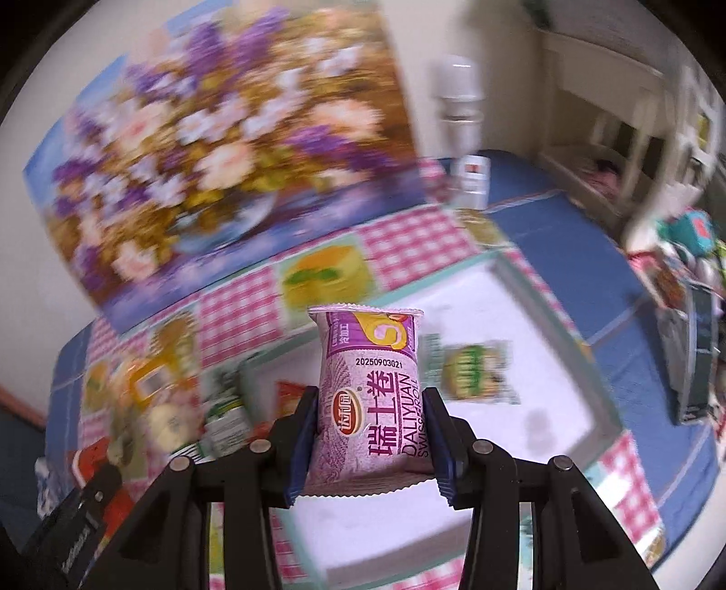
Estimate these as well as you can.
Estimate the real-world distance between the surface at (228, 286) and the green packet @ (474, 371). No need to be exact.

0.33m

Determine whether the white tray @ (536, 395) is positioned at a distance of less than 0.09m from the camera.

no

Tell me which of the purple Swiss roll packet @ (370, 395) and the white bottle @ (458, 105) sits nearer to the lens.

the purple Swiss roll packet

quick check: the surface at (166, 431) or the surface at (239, 263) closer to cam?

the surface at (166, 431)

Find the distance between the green packet @ (474, 371) and the camera. No need to be exact.

0.21m

distance from camera to the surface at (347, 461)? No need to be exact.

0.09m

Please report the distance between the lens and the surface at (273, 404). No need to be exact.

0.25m

